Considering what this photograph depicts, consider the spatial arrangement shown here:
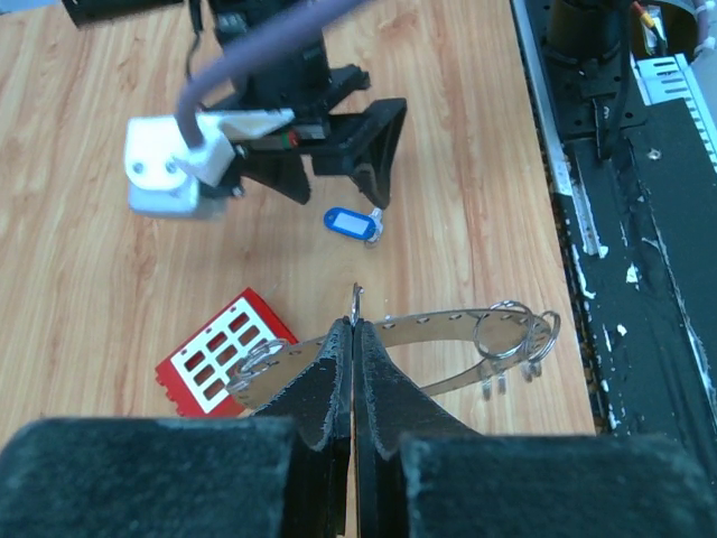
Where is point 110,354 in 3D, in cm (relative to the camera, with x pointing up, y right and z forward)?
(-7.5, -21.6, 41.9)

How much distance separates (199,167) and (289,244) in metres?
0.222

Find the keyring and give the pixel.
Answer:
[457,319]

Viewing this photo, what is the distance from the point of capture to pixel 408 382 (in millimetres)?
97

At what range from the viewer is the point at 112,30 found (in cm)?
60.1

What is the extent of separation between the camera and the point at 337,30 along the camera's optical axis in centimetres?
52.1

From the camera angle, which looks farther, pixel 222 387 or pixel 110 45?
pixel 110 45

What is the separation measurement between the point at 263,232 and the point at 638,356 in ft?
1.026

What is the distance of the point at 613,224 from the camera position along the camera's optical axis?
1.232 ft

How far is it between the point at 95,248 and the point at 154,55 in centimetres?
25.0

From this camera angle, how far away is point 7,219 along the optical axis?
0.509 metres

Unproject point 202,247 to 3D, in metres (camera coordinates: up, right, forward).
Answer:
(0.020, -0.144, 0.445)

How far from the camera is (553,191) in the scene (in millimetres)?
403

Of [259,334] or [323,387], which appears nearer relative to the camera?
[323,387]

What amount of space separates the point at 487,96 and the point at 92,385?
434mm

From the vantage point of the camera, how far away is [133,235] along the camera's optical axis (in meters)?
0.466

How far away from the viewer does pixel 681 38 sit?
0.432 metres

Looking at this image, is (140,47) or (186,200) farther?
(140,47)
